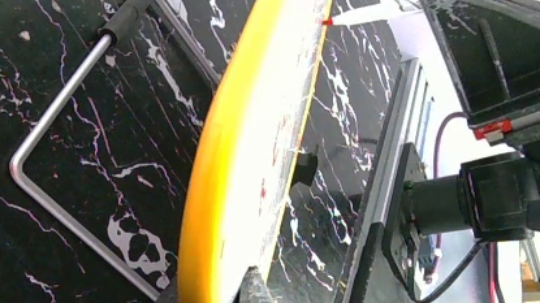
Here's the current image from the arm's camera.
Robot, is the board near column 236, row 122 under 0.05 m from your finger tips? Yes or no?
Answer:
no
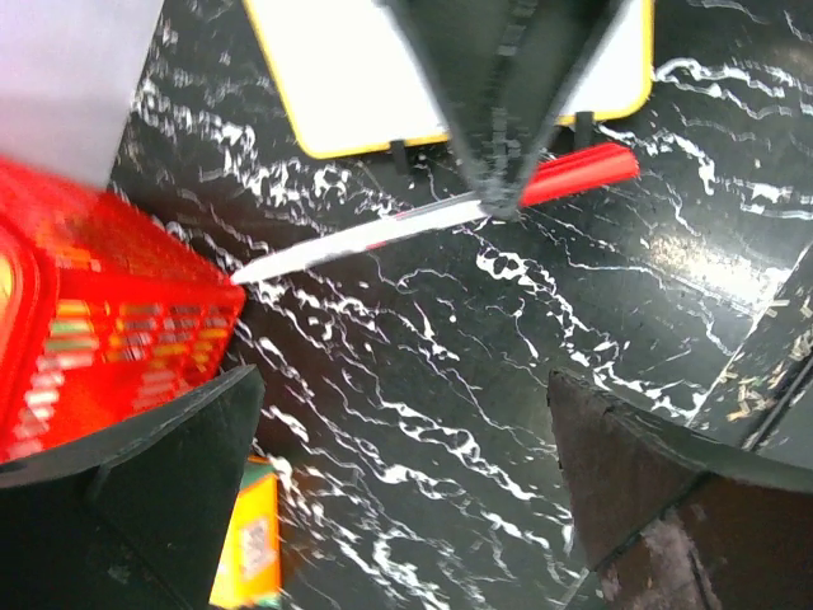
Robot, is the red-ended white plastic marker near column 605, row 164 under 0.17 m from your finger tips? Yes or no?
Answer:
yes
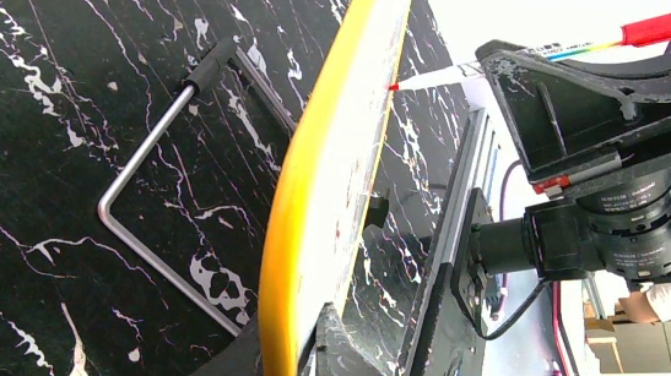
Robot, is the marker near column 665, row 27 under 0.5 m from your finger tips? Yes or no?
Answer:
yes
